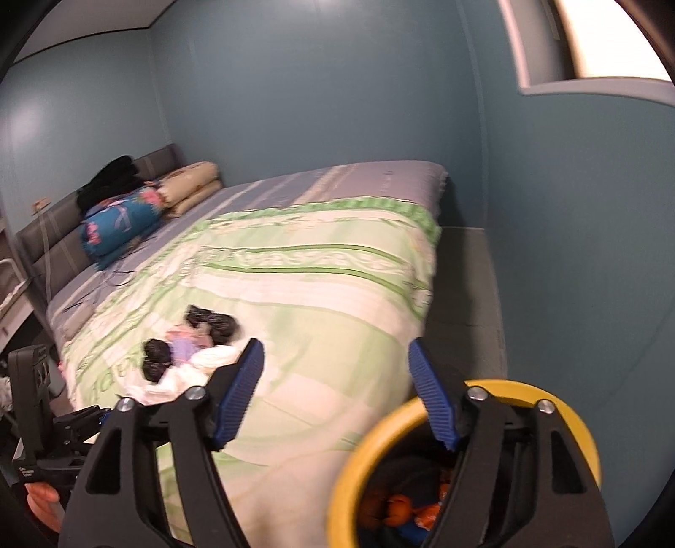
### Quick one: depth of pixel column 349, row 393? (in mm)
296

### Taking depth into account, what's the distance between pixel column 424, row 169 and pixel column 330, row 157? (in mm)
693

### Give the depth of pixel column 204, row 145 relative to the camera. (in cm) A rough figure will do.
191

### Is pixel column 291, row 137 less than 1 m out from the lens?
no

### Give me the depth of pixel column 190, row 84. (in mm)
1551

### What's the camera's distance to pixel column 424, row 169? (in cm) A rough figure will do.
122

